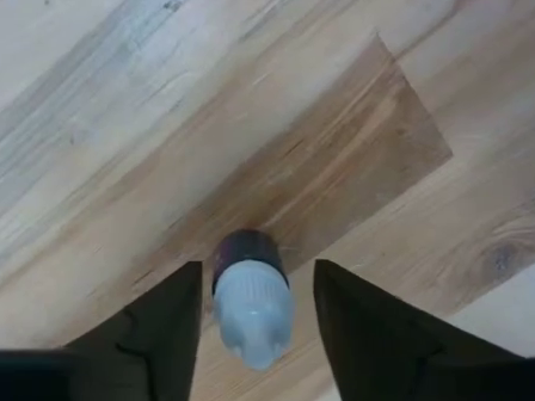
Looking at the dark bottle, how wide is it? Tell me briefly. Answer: Around 1.8 cm, I'd say.
